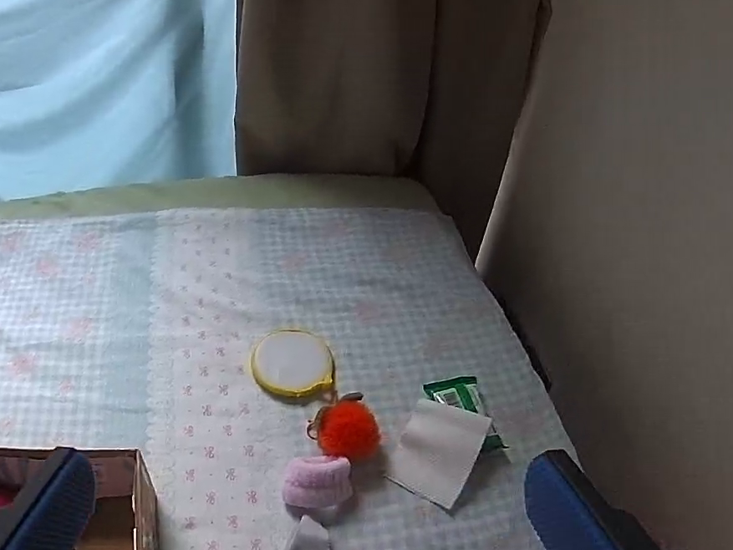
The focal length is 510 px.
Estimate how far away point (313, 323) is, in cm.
74.0
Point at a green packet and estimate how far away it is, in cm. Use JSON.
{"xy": [457, 392], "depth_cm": 63.0}
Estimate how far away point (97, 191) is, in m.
0.961
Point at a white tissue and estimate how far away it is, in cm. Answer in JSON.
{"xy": [440, 446], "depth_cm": 57.6}
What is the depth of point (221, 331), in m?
0.723
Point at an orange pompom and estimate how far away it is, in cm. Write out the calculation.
Location: (348, 430)
Endpoints: (328, 404), (363, 461)
Apparent size = sqrt((363 - 328)**2 + (461 - 404)**2) = 67 px
Real size ~ 7.7 cm
Distance from the camera = focal length * real size / apparent size = 510 * 7.7 / 67 = 58.6 cm
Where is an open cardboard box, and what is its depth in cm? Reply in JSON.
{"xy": [148, 541], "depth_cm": 45.1}
